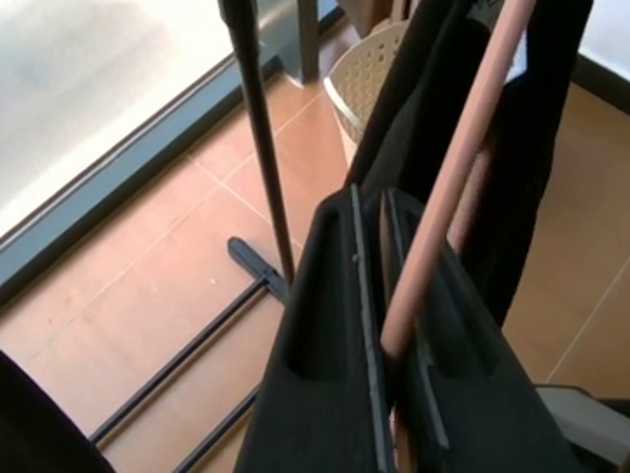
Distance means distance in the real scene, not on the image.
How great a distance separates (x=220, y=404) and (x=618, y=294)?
857 millimetres

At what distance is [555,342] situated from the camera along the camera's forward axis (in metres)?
1.138

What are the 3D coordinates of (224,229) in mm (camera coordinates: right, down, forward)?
(-203, -17, 1276)

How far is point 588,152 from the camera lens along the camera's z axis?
133.9 cm

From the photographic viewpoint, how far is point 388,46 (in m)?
1.176

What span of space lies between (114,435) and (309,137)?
2.607 ft

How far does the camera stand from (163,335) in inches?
45.98

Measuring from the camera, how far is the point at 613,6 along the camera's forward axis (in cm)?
122.4

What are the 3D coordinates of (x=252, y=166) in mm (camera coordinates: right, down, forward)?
(-150, -170, 1363)

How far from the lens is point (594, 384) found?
1097mm

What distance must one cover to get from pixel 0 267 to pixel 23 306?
0.095 meters

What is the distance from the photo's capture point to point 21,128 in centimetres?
119.8

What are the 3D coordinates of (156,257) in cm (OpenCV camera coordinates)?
(-34.9, 4.5, 125.0)

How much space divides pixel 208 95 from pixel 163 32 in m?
0.184

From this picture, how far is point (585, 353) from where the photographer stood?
112.6 centimetres

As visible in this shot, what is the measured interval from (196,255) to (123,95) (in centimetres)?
42.1

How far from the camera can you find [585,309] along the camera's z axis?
1.168 metres

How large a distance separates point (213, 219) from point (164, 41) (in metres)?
0.426
